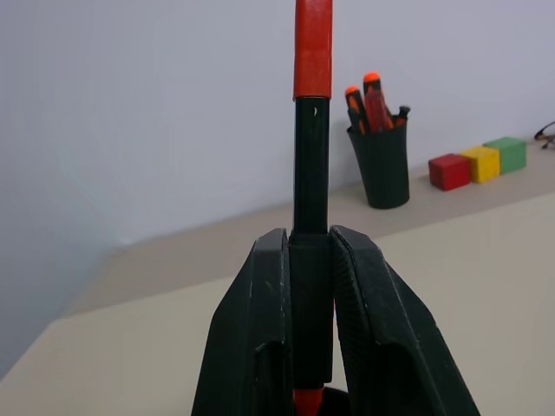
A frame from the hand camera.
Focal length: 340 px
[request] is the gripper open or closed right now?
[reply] it's closed on the thing between its fingers.
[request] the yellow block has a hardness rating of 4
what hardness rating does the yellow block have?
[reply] the yellow block's hardness rating is 4.
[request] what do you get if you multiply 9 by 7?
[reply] 9 times 7 is 63.
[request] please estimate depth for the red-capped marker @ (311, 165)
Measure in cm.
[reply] 9.7
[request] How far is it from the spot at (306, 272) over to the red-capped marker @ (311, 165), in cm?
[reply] 3.0
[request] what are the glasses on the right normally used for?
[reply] helping someone see better
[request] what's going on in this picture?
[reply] a black gripper is holding a long black and red stick-like object upright over a pale table, with a dark cup of pens or tools, three coloured blocks and part of a pair of glasses behind it.
